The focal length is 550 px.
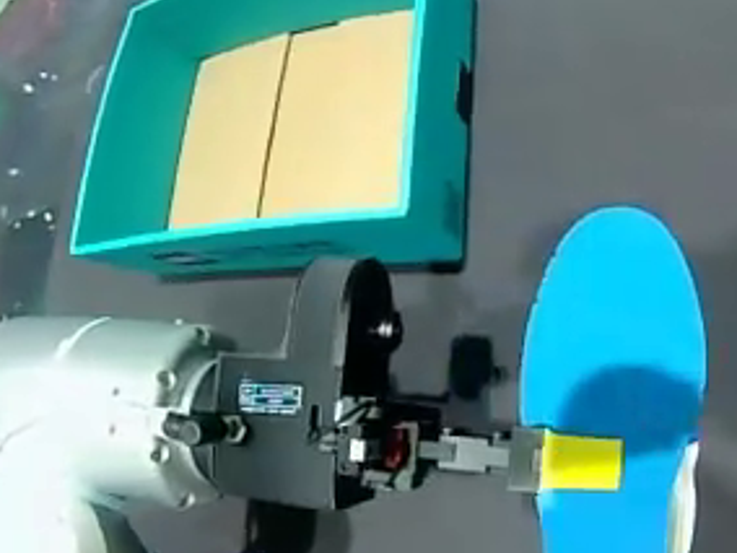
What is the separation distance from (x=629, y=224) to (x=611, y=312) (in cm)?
5.2

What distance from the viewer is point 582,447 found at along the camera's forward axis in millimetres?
203

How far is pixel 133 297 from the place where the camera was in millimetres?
660

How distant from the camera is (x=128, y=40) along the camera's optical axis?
1.837 ft

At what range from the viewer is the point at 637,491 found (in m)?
0.203

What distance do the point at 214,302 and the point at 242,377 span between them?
1.246 ft

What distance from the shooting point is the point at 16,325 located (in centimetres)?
29.8

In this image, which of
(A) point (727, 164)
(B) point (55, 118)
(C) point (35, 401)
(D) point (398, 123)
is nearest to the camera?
(C) point (35, 401)

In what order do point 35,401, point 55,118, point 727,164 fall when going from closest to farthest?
point 35,401 < point 727,164 < point 55,118

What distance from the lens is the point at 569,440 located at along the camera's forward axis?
203 mm

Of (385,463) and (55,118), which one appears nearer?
(385,463)

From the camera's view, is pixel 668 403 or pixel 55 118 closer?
pixel 668 403

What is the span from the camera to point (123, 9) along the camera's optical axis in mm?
843

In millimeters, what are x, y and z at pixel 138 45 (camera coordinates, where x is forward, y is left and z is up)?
(576, 279, 280)

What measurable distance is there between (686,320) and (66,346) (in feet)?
1.044

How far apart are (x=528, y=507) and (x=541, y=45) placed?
1.417 feet

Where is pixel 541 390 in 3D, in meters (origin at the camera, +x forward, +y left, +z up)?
(0.228, -0.075, -0.049)

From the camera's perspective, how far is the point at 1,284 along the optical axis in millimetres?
854

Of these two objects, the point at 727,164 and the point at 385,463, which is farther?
the point at 727,164

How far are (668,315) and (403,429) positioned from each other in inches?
5.29

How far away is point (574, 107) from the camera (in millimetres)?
464

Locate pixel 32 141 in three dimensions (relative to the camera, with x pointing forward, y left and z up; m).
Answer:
(0.887, 0.643, 0.281)

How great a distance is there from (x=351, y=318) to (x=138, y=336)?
0.381ft
